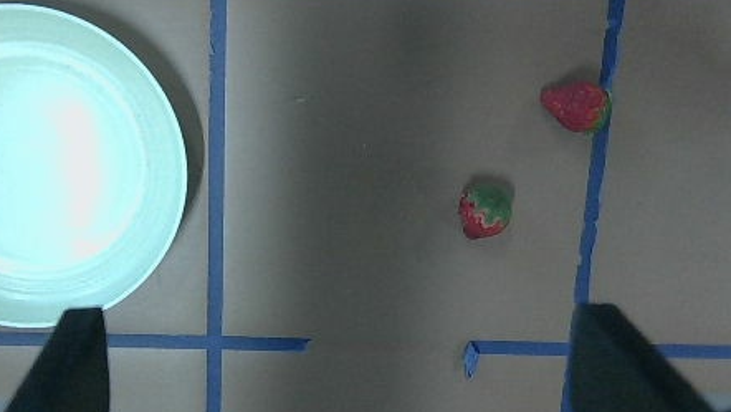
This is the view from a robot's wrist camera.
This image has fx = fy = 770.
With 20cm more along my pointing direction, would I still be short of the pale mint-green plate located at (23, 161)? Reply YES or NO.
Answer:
YES.
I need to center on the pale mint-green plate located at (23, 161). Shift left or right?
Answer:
Left.
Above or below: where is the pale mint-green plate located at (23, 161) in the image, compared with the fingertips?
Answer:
Above.
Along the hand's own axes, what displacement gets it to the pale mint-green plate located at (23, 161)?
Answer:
17.9cm to the left, 4.1cm down, 31.7cm forward.
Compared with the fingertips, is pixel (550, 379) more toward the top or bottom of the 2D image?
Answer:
Bottom.
